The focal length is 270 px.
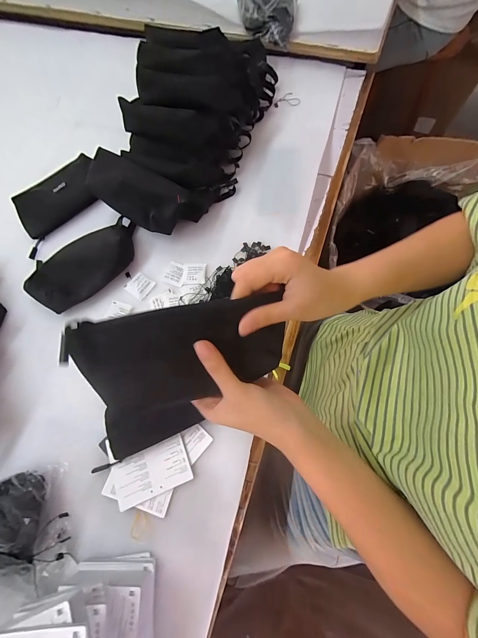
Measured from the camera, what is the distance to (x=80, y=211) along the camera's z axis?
515 mm

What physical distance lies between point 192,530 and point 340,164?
25.97 inches

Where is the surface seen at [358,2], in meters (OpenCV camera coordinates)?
(0.379, -1.006, 0.849)

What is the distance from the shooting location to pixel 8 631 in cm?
23.6

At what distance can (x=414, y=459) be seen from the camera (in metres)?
0.23

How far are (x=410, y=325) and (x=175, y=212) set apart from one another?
0.38m

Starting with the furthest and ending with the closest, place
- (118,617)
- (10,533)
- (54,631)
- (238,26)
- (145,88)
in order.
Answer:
(238,26), (145,88), (10,533), (118,617), (54,631)

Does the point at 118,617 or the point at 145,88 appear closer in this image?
the point at 118,617

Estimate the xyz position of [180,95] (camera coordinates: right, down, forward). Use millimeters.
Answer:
(-96, -365, 436)

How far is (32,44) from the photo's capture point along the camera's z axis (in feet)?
2.33

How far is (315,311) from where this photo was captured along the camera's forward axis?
250 millimetres

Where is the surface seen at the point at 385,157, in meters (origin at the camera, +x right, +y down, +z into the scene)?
(0.448, -0.492, 0.816)

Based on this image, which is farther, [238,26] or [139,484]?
[238,26]

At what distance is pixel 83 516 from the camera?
34.1 cm

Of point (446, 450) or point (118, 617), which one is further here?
point (118, 617)

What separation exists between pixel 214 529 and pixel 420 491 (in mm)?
246

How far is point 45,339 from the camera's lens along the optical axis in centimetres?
42.8

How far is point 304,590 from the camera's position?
0.62 metres

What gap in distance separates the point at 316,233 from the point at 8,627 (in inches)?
23.79

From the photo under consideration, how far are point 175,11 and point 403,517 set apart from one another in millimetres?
1093

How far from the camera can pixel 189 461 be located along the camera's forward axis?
0.36m

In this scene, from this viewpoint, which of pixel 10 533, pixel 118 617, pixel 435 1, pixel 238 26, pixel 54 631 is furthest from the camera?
pixel 435 1

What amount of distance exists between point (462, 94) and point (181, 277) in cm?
182.4
